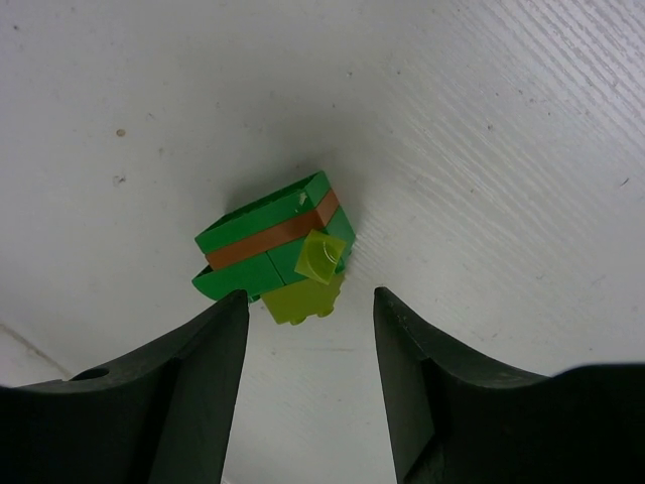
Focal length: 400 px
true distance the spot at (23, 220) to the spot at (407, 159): 24.4 centimetres
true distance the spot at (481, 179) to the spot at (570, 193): 3.8 centimetres
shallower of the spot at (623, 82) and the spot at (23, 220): the spot at (623, 82)
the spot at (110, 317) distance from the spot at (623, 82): 31.1 centimetres
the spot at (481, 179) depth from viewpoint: 17.8 centimetres
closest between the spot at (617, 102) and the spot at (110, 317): the spot at (617, 102)
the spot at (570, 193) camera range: 17.1 centimetres
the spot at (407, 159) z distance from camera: 18.2 centimetres
